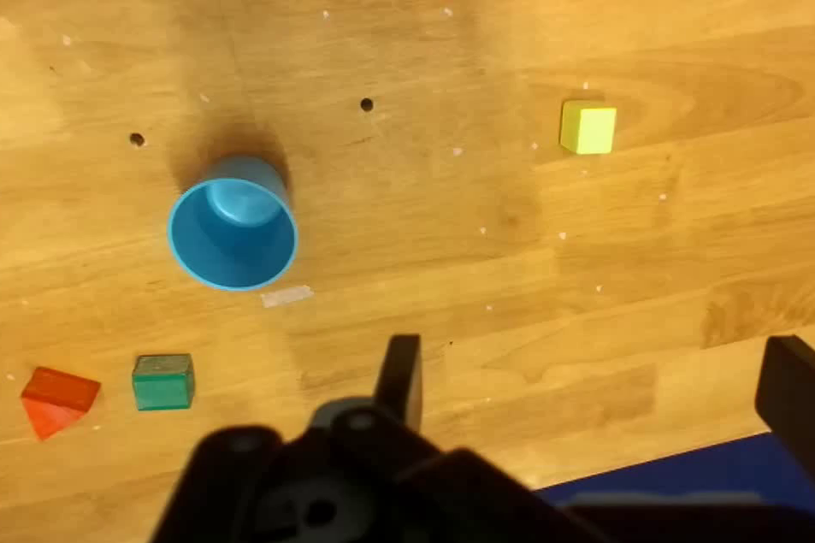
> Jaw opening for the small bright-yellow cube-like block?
Approximately 4.2 centimeters.
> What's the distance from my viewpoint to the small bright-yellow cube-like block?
The camera is 49.2 centimeters from the small bright-yellow cube-like block.
